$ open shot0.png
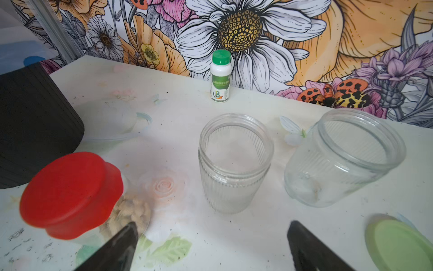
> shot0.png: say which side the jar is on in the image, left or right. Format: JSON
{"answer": "left"}
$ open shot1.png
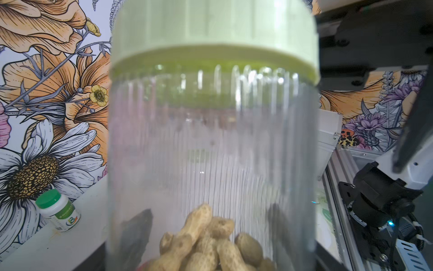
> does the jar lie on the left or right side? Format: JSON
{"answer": "left"}
